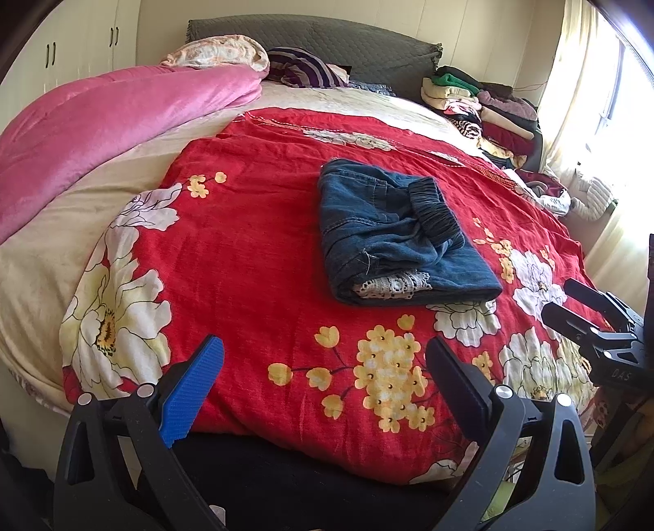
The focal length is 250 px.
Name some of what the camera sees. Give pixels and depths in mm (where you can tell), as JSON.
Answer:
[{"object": "blue denim pants", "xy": [398, 235], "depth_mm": 210}, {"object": "red floral bedspread", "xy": [253, 245], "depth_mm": 231}, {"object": "pink duvet", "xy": [102, 123]}]

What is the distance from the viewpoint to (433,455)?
0.479ft

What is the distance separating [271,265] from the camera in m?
0.218

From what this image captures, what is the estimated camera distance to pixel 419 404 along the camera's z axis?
166 millimetres

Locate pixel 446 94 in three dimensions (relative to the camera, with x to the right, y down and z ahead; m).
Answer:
(0.853, -1.226, 1.283)

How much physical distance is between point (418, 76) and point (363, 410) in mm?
2279

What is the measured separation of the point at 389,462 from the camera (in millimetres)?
142

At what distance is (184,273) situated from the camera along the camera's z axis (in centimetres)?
19.2

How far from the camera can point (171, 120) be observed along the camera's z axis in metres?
0.466

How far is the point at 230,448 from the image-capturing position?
0.130 metres

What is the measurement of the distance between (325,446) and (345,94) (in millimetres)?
1460

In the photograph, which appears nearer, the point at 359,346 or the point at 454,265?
the point at 359,346

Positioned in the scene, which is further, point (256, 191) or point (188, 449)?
point (256, 191)

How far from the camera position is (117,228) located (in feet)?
0.630

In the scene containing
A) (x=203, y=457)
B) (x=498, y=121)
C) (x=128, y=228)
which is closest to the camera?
(x=203, y=457)

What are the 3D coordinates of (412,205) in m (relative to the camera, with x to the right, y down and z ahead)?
(0.089, -0.065, 0.239)

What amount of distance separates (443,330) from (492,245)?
18.8cm
